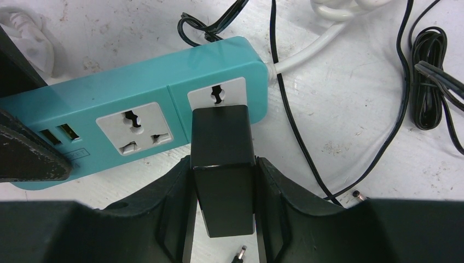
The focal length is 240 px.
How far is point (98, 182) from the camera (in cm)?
20.9
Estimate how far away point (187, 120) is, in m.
0.14
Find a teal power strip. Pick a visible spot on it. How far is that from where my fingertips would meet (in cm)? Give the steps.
Where the fingertips would meet: at (225, 160), depth ≈ 14.9 cm
Teal power strip: at (62, 107), depth ≈ 11.9 cm
Ahead = object depth − fingertip depth = 11.9 − 14.9 = -3.0 cm
Right of the fingertips ≈ -8.2 cm
Down from the fingertips ≈ -3.0 cm
Straight-line distance = √(ahead² + right² + down²) = √((-3.0)² + (-8.2)² + (-3.0)²) = 9.2 cm
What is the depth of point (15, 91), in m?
0.13
